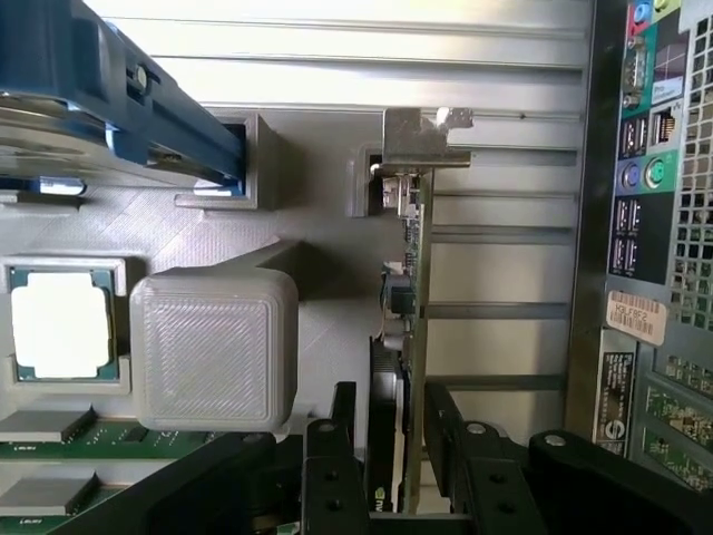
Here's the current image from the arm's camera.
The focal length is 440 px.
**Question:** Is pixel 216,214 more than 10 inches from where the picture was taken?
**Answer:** nope

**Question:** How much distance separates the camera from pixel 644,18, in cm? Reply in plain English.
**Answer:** Along the camera's viewing axis, pixel 644,18 is 18.5 centimeters out.

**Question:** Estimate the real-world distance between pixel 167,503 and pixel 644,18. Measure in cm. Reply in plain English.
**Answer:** The real-world distance between pixel 167,503 and pixel 644,18 is approximately 24.2 centimeters.

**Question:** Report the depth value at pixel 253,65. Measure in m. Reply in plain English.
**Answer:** The depth of pixel 253,65 is 0.211 meters.

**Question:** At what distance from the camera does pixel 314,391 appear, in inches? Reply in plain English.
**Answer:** From where the picture was taken, pixel 314,391 is about 8.7 inches away.

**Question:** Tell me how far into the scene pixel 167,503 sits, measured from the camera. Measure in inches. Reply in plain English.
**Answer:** The depth of pixel 167,503 is 3.0 inches.

